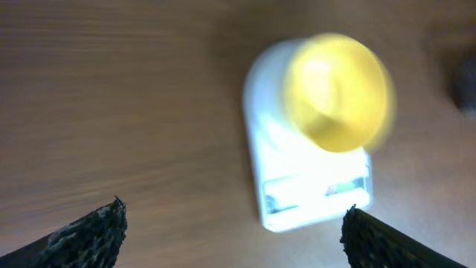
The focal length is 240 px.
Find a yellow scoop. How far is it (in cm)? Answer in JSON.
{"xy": [339, 106], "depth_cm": 28.7}
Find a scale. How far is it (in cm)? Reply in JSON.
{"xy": [313, 181], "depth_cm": 29.9}
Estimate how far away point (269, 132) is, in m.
0.272
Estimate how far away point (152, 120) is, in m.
0.273
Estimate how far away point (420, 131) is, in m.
0.376
